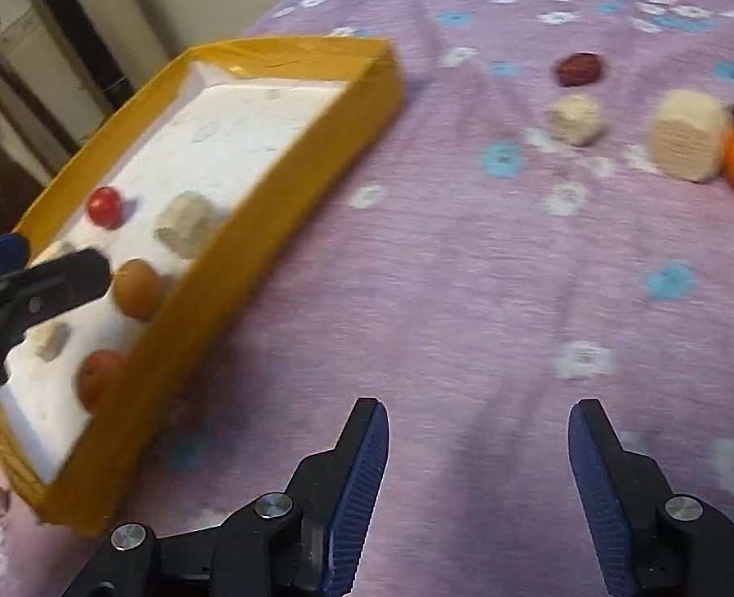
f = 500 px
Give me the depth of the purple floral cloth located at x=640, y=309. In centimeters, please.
Somewhere near 16.3 cm.
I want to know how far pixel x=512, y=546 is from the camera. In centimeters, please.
13.8 cm from the camera.
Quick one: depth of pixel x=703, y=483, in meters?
It's 0.122 m away.
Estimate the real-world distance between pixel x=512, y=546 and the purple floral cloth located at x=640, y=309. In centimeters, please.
My estimate is 9.6 cm.
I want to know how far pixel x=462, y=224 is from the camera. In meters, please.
Approximately 0.219 m.
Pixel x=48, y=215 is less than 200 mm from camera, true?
no
